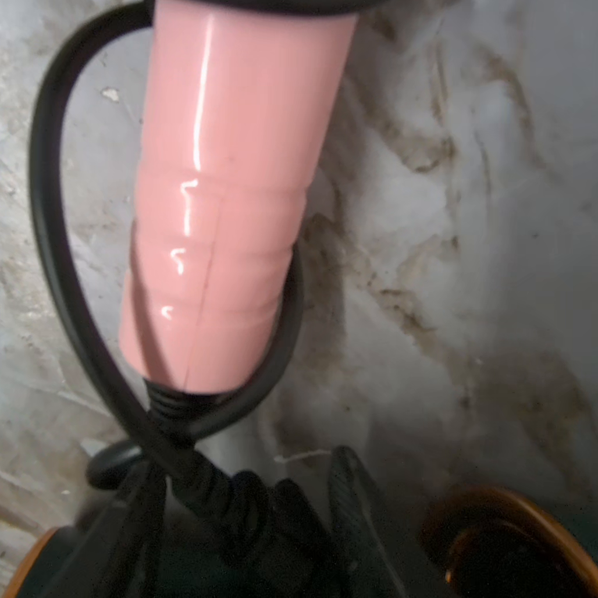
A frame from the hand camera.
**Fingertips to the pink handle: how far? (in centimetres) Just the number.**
8.3

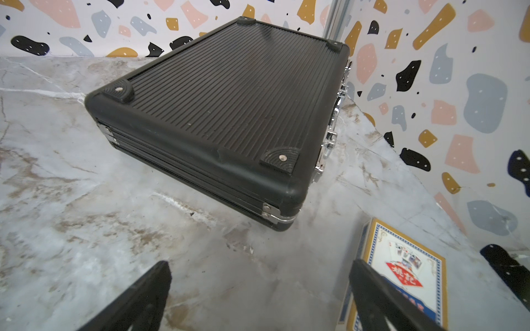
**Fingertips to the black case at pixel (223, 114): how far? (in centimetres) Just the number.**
11.7

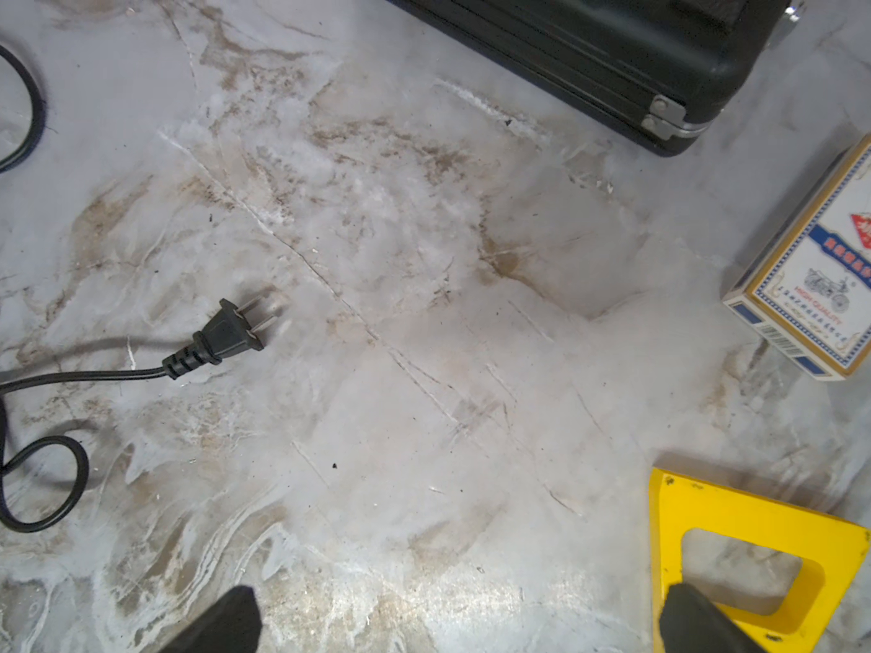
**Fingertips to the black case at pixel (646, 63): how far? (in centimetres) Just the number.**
19.5

